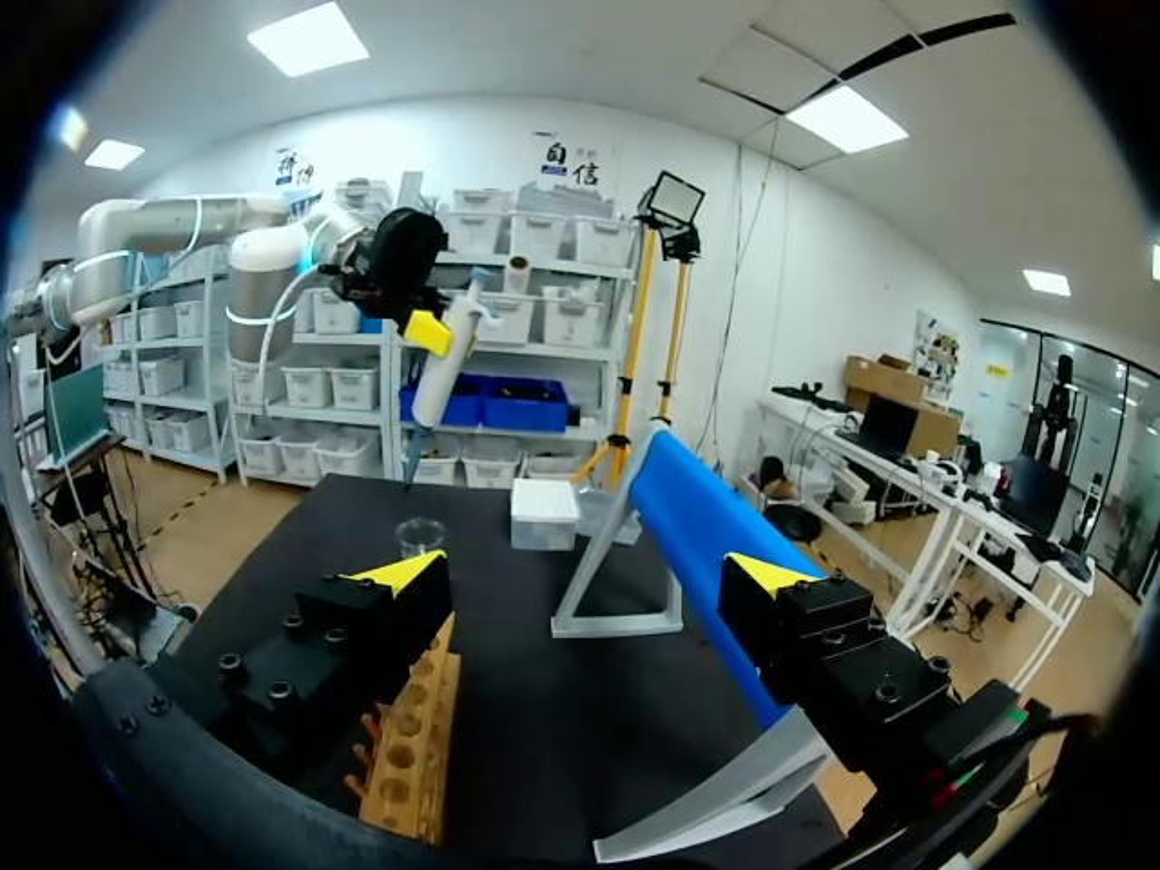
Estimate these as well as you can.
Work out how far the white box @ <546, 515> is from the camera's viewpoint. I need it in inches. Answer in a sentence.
The depth of the white box @ <546, 515> is 22.4 inches.
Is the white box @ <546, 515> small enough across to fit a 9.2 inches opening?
Yes.
